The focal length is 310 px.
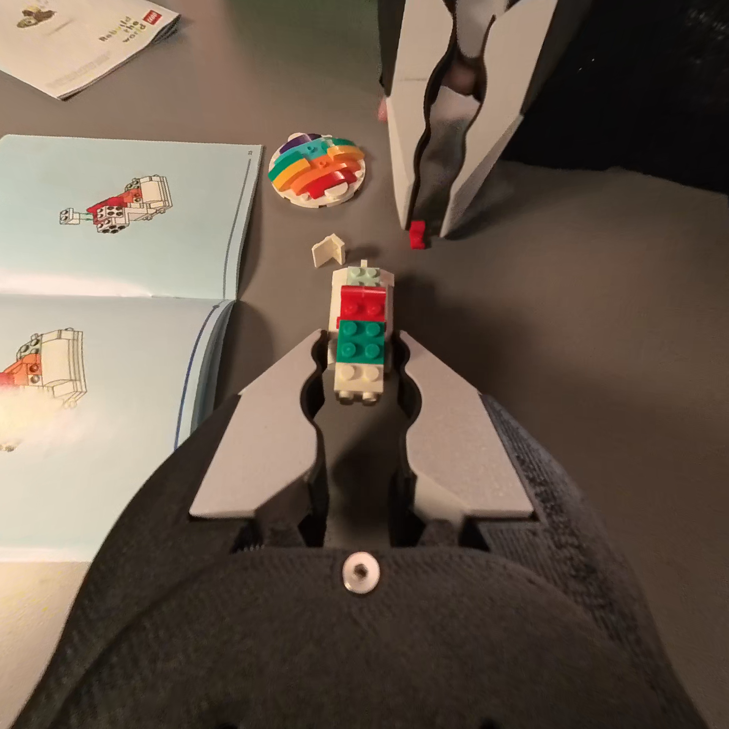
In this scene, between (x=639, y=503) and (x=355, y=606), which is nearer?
(x=355, y=606)

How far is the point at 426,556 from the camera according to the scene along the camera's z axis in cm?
5.2

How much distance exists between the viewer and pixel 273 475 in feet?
0.229

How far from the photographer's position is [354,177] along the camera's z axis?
7.87 inches

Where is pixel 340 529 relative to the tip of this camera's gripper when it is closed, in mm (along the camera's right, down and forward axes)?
(-11, 87, -18)

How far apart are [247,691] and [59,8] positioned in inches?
18.65

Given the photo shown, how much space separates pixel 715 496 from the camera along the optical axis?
14.4 centimetres

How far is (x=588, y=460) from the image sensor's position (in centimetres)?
14.8

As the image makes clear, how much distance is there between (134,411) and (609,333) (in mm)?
243

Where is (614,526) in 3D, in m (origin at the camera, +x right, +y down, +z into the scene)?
(0.113, 0.073, 0.138)

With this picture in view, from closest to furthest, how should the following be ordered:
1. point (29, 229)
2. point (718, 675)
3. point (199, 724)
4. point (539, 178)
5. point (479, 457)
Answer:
point (199, 724) → point (479, 457) → point (718, 675) → point (29, 229) → point (539, 178)

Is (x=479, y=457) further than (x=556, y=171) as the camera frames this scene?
No

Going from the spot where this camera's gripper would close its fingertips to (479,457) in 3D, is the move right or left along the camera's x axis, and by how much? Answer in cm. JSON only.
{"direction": "right", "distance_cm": 2.8}

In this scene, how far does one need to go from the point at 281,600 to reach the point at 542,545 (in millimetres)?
48

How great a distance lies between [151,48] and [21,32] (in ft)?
0.339

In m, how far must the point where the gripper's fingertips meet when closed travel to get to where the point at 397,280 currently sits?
0.049

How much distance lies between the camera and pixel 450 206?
0.172 meters

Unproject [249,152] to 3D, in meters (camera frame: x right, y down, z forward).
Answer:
(-0.079, -0.146, 0.211)

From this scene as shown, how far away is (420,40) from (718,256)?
0.728 ft

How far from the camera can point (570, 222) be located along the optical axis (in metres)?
0.201

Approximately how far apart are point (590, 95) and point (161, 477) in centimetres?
30.6

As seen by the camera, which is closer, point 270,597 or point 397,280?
point 270,597

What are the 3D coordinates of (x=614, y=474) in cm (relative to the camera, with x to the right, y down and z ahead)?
(12.0, 5.3, 14.6)

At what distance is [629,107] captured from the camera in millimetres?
198

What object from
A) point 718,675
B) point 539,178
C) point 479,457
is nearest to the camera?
point 479,457

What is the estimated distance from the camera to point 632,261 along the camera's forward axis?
19.1 centimetres

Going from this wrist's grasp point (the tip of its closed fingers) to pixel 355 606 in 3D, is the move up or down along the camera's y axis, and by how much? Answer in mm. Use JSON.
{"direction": "down", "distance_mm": 52}
